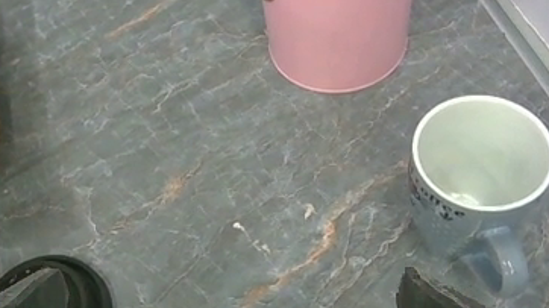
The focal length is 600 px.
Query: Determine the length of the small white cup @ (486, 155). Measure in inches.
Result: About 3.5 inches
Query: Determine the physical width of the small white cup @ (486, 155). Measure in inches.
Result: About 2.3 inches
